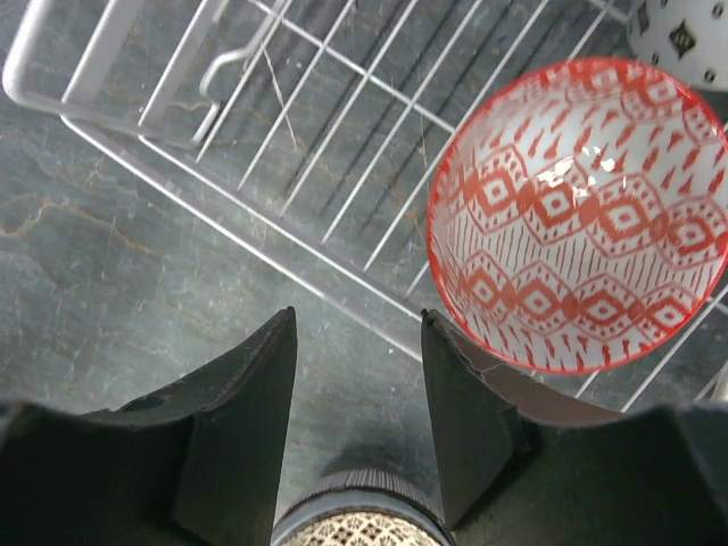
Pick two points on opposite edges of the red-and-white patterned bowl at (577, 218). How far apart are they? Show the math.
True size ~ 12.0 cm
Opposite edges: (577, 60), (577, 372)
Size in pixels = 372 - 60 = 312 px
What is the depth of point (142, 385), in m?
0.306
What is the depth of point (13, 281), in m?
0.303
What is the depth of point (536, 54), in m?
0.247
